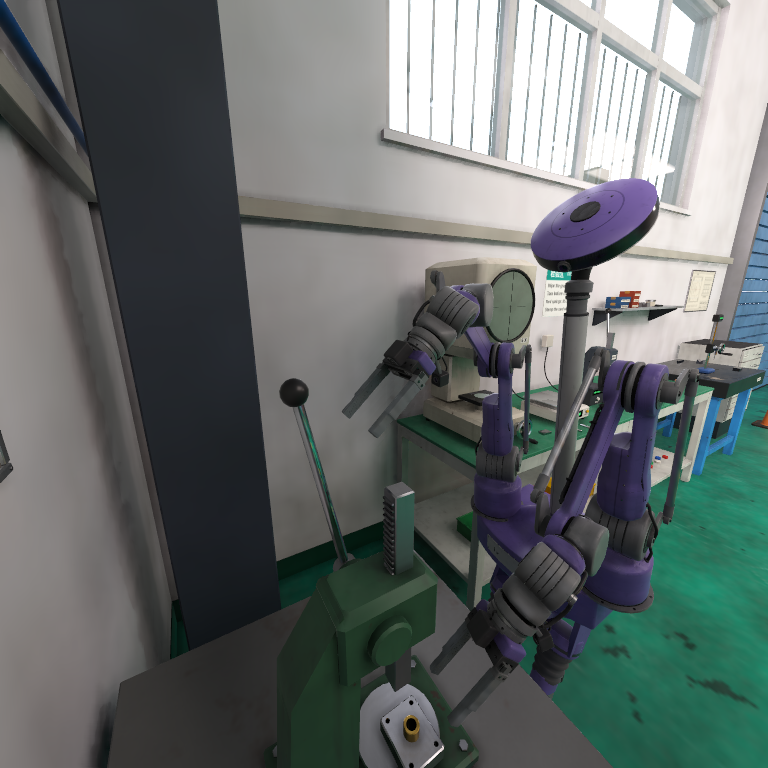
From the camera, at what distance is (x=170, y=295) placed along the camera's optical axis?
2.650 feet

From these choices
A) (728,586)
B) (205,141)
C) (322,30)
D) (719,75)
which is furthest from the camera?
(719,75)

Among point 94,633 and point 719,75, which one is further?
point 719,75

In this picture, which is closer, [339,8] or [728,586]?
[339,8]

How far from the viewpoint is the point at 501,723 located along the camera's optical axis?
0.59m

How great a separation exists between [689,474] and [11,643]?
3874 millimetres

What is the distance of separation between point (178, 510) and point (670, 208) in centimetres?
426.6

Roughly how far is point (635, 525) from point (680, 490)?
2799mm

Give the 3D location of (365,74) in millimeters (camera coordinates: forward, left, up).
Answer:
(1532, 84, 1401)

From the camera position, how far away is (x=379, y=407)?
1.98m

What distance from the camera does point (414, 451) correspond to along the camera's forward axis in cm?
219.1

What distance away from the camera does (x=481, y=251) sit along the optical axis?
2.10 m

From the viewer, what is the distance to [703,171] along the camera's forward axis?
10.722 feet

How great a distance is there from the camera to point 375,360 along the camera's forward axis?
74.48 inches

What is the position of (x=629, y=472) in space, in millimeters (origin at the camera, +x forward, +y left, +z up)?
(682, -494, -178)

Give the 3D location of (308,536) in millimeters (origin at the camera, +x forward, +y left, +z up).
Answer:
(1927, 430, -869)

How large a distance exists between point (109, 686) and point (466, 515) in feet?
5.51

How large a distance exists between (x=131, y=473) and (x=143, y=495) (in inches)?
8.16

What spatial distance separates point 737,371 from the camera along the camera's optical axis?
305.4 cm

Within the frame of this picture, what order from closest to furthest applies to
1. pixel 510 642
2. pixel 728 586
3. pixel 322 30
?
pixel 510 642, pixel 322 30, pixel 728 586

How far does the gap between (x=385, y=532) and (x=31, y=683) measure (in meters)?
0.49

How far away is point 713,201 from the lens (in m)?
3.51
